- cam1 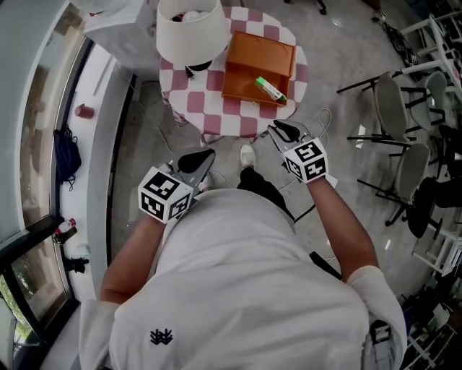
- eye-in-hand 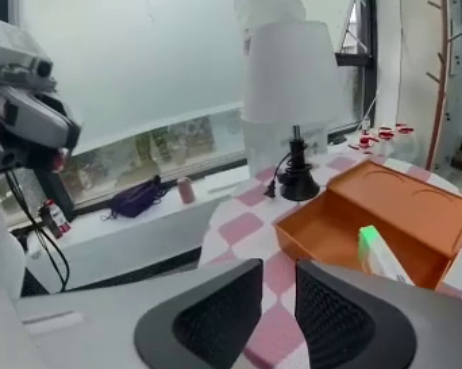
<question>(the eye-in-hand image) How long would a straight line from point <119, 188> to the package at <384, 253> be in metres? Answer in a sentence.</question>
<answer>Measured in 3D, the distance from point <119, 188> to the package at <384, 253> is 1.5 metres.</answer>
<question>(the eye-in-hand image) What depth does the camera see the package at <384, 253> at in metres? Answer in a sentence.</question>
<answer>The depth at the package at <384, 253> is 0.2 metres.</answer>
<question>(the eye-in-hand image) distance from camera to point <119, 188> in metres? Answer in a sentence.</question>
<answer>Along the camera's viewing axis, point <119, 188> is 1.4 metres out.</answer>
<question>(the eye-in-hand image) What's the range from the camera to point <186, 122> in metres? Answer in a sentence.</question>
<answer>The distance from the camera to point <186, 122> is 1.3 metres.</answer>
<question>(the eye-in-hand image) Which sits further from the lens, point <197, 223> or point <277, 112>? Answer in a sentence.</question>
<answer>As for point <277, 112> and point <197, 223>, the farther away is point <197, 223>.</answer>
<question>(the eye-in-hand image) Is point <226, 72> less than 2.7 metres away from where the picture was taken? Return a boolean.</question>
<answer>True</answer>
